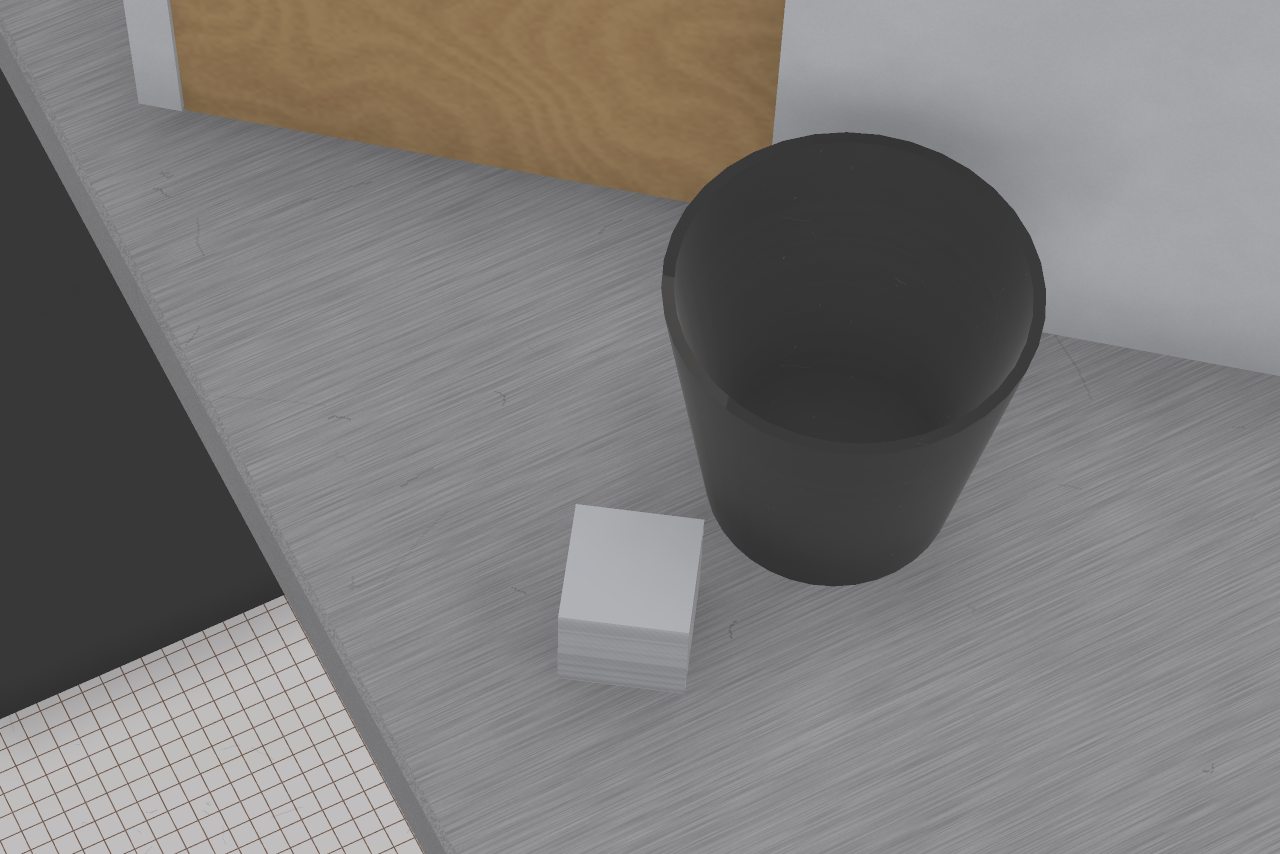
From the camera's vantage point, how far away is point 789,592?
954mm

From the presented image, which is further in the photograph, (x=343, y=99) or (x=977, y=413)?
(x=343, y=99)

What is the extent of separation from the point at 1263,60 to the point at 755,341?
156mm

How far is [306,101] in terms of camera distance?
3.287 feet

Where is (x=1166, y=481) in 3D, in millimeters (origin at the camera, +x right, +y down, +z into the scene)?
(136, 14, 974)

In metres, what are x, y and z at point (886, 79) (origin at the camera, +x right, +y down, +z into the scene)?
(0.060, -0.084, 0.918)

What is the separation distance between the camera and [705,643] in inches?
37.24

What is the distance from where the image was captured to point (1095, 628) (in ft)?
3.119

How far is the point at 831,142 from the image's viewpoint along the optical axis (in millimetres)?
919

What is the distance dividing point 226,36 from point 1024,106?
0.214 metres

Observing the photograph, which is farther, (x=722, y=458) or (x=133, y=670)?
(x=133, y=670)

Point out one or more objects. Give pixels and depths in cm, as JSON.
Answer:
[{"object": "block", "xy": [629, 598], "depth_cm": 91.6}]

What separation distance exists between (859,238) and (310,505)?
15.6cm

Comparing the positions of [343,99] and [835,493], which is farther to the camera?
[343,99]

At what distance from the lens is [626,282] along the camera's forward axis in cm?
100.2

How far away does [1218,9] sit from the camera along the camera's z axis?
87.0 centimetres

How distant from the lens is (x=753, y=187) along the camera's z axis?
921mm

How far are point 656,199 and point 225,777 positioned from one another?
1.003 m
